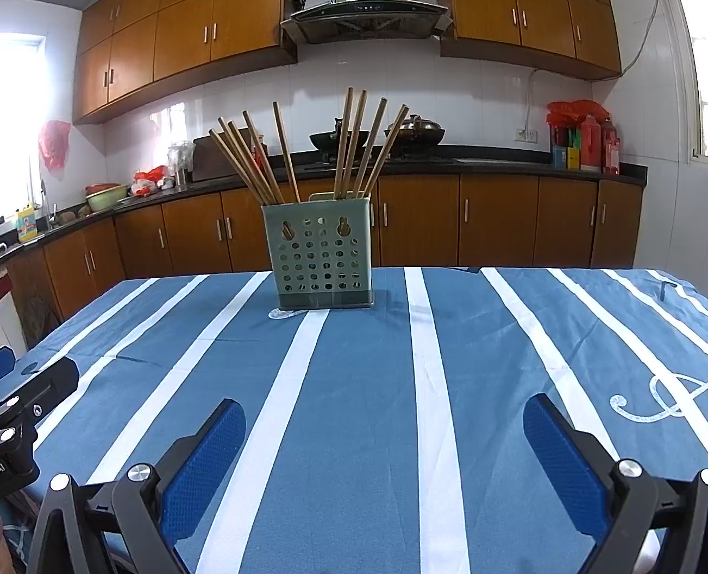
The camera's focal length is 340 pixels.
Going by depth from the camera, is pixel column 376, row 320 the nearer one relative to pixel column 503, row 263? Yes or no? yes
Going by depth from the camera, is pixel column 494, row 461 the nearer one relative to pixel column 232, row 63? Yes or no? yes
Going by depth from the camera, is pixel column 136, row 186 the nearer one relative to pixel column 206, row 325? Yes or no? no
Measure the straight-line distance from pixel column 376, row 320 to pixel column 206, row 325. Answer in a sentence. I get 226 millimetres.
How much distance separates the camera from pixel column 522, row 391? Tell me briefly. About 256 millimetres from the camera.
